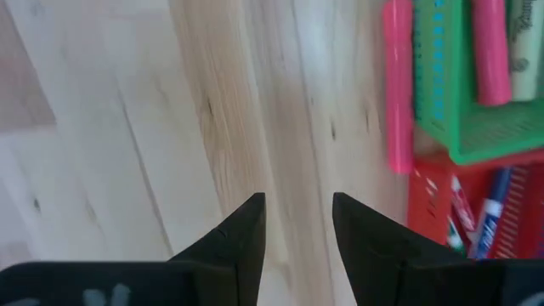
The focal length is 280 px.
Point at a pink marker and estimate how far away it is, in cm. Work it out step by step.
Pixel: (397, 85)
Endpoints: (386, 87), (412, 87)
Apparent size = 412 − 386 = 26 px
Actual size ≈ 1.7 cm
Distance from the camera = focal length × actual size ÷ apparent size = 280 × 1.7 ÷ 26 = 18.3 cm
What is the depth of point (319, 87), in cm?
19.4
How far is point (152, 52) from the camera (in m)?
0.17
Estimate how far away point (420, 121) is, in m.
0.19
